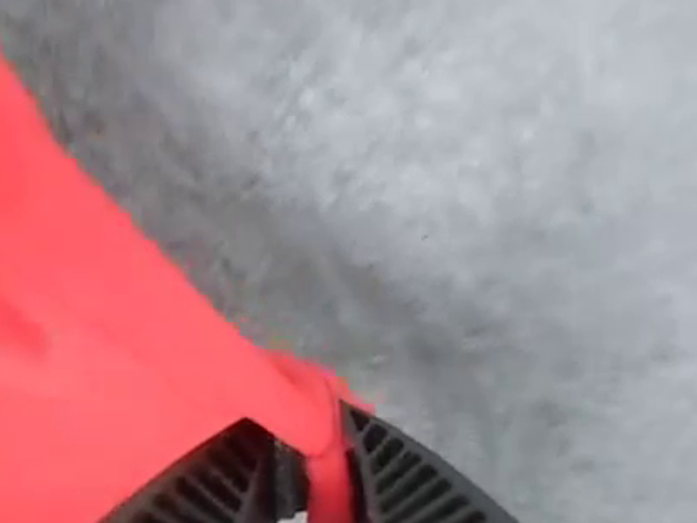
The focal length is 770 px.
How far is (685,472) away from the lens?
31.6 centimetres

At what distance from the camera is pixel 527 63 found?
31.8 cm

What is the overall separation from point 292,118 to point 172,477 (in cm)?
19.8

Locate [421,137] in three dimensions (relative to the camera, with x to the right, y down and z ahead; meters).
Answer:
(0.029, -0.049, 0.299)

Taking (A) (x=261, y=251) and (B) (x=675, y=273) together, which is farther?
(B) (x=675, y=273)

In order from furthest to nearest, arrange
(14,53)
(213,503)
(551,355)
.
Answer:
(551,355)
(14,53)
(213,503)

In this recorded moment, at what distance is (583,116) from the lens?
0.323 m

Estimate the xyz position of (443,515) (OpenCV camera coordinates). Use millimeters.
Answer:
(12, 33, 98)

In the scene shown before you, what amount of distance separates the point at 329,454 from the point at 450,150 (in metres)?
0.202

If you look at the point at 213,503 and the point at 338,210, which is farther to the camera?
the point at 338,210

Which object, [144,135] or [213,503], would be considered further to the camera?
[144,135]

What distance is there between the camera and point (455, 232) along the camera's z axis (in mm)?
298

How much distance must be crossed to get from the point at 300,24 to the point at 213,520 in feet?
0.745

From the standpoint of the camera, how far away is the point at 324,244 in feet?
0.926

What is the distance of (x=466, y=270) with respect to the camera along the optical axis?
29.7 cm

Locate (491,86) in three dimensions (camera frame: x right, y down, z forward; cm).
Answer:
(5.8, -7.1, 31.1)

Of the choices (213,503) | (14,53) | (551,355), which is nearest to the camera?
(213,503)

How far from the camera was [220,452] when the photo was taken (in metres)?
0.113

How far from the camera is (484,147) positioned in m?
0.307

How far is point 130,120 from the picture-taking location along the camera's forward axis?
0.876 feet

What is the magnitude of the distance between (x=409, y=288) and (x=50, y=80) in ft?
0.474

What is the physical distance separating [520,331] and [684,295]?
8.1 centimetres

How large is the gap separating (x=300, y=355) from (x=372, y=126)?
91mm
